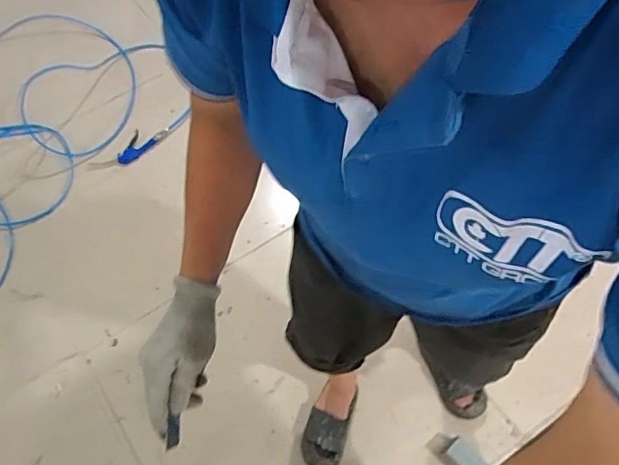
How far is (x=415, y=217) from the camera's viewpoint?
306mm

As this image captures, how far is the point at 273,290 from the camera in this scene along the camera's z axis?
52.50 inches

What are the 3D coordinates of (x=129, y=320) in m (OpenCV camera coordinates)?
(-0.514, 0.249, 1.332)

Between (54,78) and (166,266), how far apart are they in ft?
2.438

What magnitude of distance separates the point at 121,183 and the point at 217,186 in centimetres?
117.0

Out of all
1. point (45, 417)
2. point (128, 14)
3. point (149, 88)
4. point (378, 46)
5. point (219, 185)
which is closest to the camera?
point (378, 46)

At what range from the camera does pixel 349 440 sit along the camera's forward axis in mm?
1173

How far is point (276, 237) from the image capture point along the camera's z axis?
4.595ft

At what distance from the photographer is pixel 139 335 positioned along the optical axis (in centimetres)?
131.5

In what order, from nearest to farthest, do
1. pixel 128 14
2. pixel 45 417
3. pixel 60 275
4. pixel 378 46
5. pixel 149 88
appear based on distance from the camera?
pixel 378 46
pixel 45 417
pixel 60 275
pixel 149 88
pixel 128 14

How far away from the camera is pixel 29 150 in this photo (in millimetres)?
1501

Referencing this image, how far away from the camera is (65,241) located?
141.0 cm

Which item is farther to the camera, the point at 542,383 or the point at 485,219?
the point at 542,383

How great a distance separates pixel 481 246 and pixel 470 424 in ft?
3.528

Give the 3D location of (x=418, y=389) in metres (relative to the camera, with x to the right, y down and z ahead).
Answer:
(0.273, 0.401, 1.250)

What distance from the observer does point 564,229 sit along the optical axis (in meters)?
0.242

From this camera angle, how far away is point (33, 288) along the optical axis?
132.7 cm

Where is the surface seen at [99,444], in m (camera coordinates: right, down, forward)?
(-0.533, 0.536, 1.145)

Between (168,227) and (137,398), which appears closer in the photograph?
(137,398)

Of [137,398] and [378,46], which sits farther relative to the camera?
[137,398]

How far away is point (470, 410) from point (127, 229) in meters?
1.076

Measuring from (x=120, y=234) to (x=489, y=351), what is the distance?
1.122 meters

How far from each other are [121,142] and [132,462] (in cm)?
100.1
